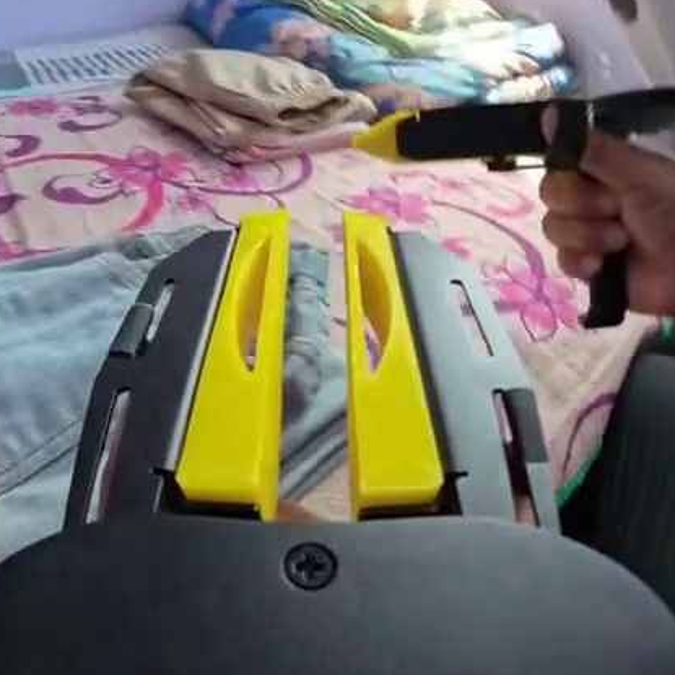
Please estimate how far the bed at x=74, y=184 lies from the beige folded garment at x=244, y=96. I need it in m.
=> It's about 0.291 m.
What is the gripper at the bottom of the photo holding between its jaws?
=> Nothing
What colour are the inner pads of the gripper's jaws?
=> Yellow
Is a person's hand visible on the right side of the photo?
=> Yes, a hand is visible on the right side.
